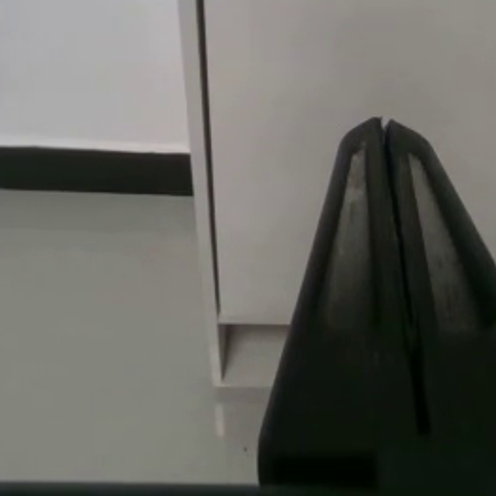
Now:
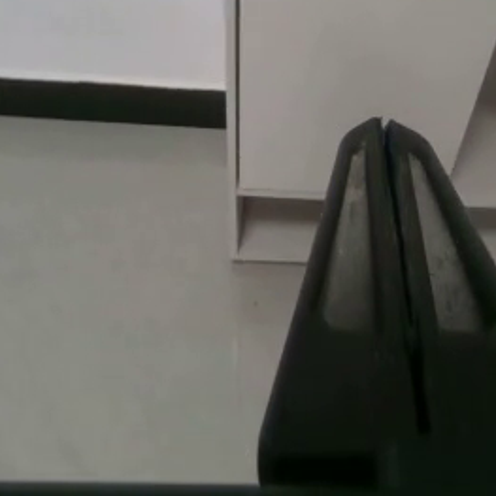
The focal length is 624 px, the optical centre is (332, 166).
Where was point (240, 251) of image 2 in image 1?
[225, 379]
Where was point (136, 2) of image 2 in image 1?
[87, 52]
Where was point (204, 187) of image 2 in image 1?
[180, 281]
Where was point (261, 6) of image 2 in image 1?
[234, 105]
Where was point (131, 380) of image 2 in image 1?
out of view
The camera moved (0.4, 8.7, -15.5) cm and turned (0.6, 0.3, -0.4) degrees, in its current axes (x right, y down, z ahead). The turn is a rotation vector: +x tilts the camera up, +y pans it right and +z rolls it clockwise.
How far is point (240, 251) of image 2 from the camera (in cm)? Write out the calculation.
In image 1: (225, 379)
Lens distortion: small
Corrected for the turn = (225, 379) rotated by (-0.6, -0.3, 0.4) degrees = (220, 386)
Parallax in y = 386 - 251 = 135 px
Pixels from centre = 386 - 166 = 220 px
Depth = (focal length * move down - pixels from centre * move ahead) / parallax = (624 * 8.7 - 220 * (-15.5)) / 135 = (5428.8 - (-3410)) / 135 = 8838.8 / 135 = 65.5 cm
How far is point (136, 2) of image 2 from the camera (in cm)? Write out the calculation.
In image 1: (87, 52)
Lens distortion: small
Corrected for the turn = (87, 52) rotated by (-0.6, -0.3, 0.4) degrees = (84, 57)
Parallax in y = 57 - 2 = 55 px
Pixels from centre = 57 - 166 = -109 px
Depth = (focal length * move down - pixels from centre * move ahead) / parallax = (624 * 8.7 - (-109) * (-15.5)) / 55 = (5428.8 - 1689.5) / 55 = 3739.3 / 55 = 68.0 cm
